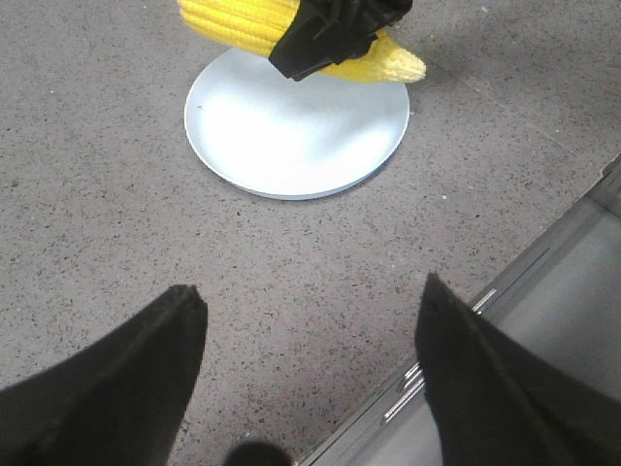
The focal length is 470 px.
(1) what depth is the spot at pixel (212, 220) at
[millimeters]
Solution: 355 mm
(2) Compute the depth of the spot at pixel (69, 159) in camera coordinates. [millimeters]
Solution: 393 mm
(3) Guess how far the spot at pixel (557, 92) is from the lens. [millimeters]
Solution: 413 mm
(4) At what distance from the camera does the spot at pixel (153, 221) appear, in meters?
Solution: 0.356 m
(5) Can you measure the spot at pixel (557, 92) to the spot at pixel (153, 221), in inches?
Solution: 13.9 in
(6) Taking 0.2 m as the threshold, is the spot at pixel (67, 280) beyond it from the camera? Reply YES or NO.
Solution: YES
